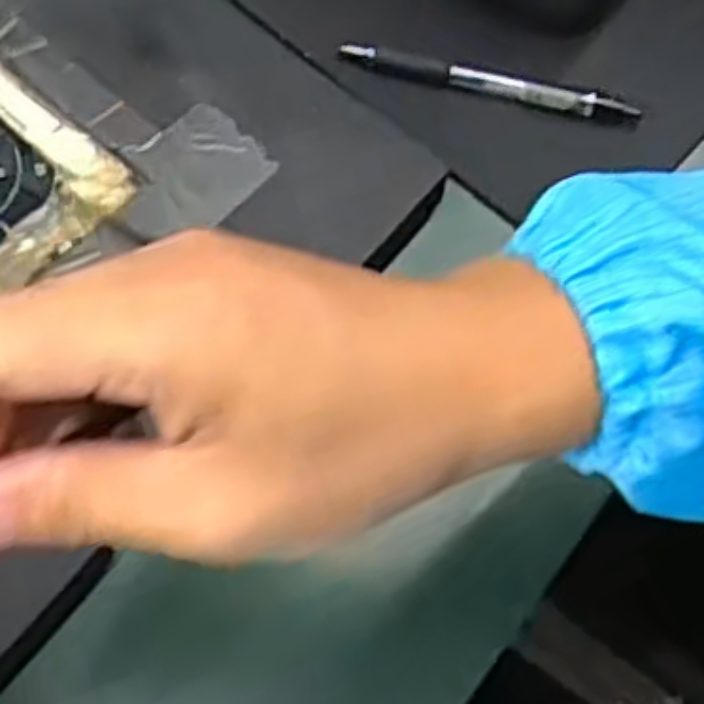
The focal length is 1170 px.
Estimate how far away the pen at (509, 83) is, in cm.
55.3
